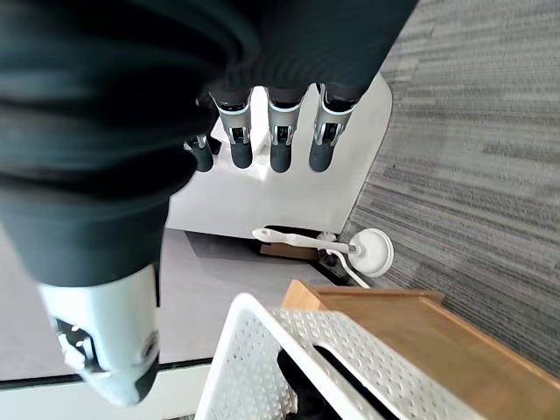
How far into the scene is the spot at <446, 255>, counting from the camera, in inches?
Estimated at 25.7 inches.
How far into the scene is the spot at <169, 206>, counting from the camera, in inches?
Estimated at 3.1 inches.
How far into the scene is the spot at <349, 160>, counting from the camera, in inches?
Estimated at 29.2 inches.
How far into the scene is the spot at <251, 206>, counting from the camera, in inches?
Estimated at 25.0 inches.
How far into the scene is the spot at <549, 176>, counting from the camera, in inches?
Estimated at 20.7 inches.
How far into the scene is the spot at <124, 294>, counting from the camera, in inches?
Estimated at 2.5 inches.
